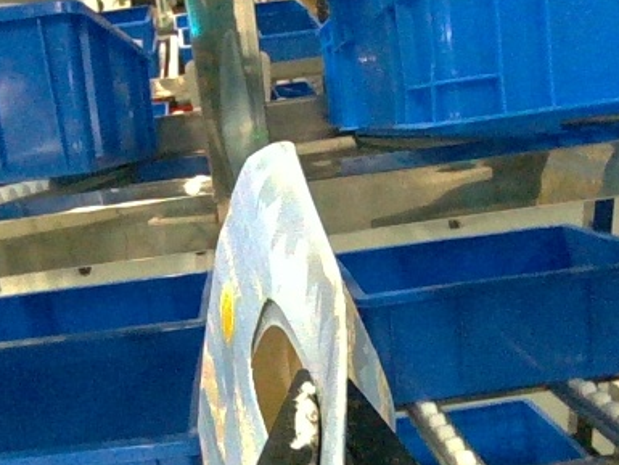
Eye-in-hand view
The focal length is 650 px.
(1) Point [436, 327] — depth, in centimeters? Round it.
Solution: 94 centimeters
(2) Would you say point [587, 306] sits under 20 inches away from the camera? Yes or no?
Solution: no
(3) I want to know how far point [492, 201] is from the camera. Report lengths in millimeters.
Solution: 407 millimeters
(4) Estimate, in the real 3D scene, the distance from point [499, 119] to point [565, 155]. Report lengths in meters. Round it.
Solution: 0.05 meters
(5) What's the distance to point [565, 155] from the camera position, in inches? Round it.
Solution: 16 inches
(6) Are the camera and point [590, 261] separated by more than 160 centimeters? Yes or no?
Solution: no
